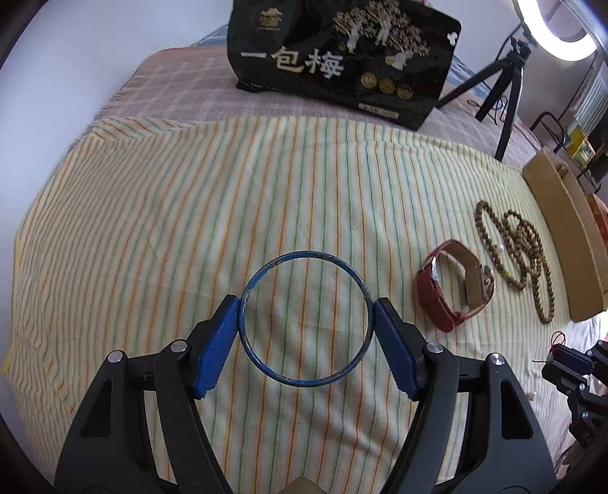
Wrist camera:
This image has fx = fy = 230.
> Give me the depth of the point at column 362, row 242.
0.153 m
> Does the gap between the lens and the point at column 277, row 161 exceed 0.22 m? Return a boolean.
false
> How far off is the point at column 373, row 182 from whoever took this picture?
0.178 m
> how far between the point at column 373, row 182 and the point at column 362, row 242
0.055 m
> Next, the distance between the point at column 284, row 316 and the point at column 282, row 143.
0.138 m
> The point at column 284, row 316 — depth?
0.127 m
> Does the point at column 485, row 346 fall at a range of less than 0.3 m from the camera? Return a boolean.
true
